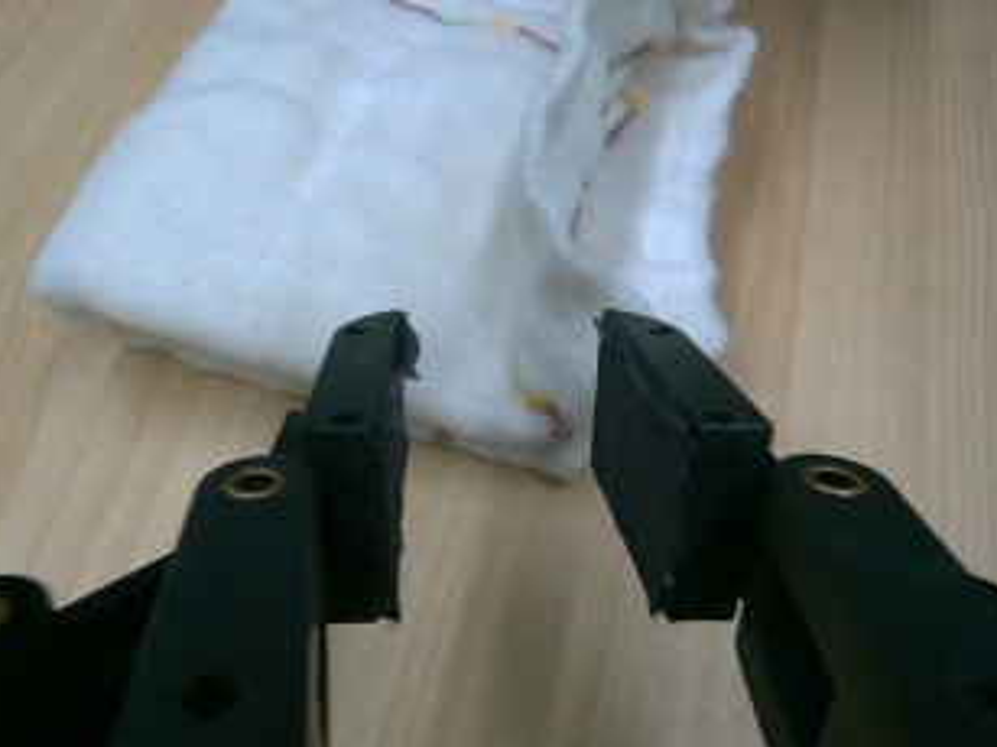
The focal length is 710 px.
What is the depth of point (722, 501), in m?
0.079
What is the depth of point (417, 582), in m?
0.138
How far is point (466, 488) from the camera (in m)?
0.147
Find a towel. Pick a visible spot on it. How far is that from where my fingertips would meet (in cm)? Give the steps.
Where the fingertips would meet: at (517, 402), depth ≈ 11.2 cm
Towel: at (417, 180), depth ≈ 15.2 cm
Ahead = object depth − fingertip depth = 15.2 − 11.2 = 4.0 cm
Right of the fingertips ≈ -1.8 cm
Down from the fingertips ≈ -4.7 cm
Straight-line distance = √(ahead² + right² + down²) = √(4.0² + (-1.8)² + (-4.7)²) = 6.4 cm
